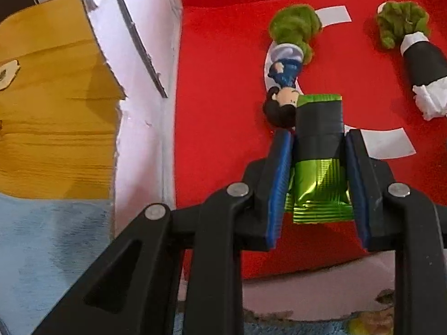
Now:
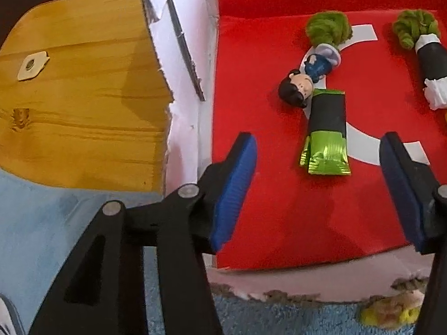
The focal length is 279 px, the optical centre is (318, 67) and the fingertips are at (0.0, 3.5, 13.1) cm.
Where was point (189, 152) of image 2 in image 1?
[146, 152]
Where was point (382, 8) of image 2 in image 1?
out of view
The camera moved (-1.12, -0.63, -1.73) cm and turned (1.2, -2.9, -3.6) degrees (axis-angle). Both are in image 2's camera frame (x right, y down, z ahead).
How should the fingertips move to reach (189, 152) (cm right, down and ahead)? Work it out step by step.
Match in image 1: (146, 152)
Lens distortion: too large to triangulate
Depth by eye ≈ 13.7 cm
Right of the camera ≈ -7.1 cm
Down from the camera ≈ 4.7 cm
Offset = (right, down, depth) − fingertips = (-7.1, 4.7, 13.7) − (0.0, 3.5, 13.1) = (-7.1, 1.2, 0.6) cm
Would the fingertips close on that exact spot? no
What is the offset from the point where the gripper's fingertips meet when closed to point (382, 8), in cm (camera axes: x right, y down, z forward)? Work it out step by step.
Match in image 1: out of view, so can't triangulate
Depth by eye ≈ 25.7 cm
Right of the camera ≈ 6.2 cm
Down from the camera ≈ -5.6 cm
Offset = (right, down, depth) − fingertips = (6.2, -5.6, 25.7) − (0.0, 3.5, 13.1) = (6.2, -9.1, 12.6) cm
Would the fingertips close on that exact spot? no
